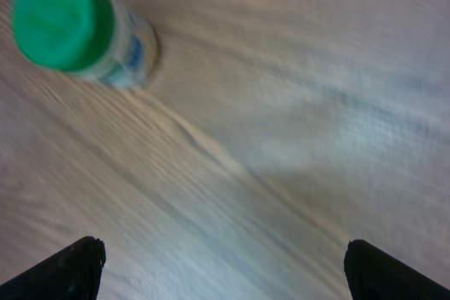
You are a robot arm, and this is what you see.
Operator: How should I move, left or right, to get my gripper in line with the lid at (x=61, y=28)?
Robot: Going by the photo, left.
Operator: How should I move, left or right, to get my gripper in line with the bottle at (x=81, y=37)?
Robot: Going by the photo, left.
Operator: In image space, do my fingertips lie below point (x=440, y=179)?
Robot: Yes.
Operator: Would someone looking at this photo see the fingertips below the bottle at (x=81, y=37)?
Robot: Yes.
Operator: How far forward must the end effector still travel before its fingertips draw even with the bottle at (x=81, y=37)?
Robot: Approximately 11.3 centimetres.
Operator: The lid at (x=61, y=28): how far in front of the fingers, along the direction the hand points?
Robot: Around 11.8 centimetres forward.
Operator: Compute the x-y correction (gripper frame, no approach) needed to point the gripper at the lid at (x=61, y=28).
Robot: Go 10.8 centimetres left and 7.0 centimetres up.
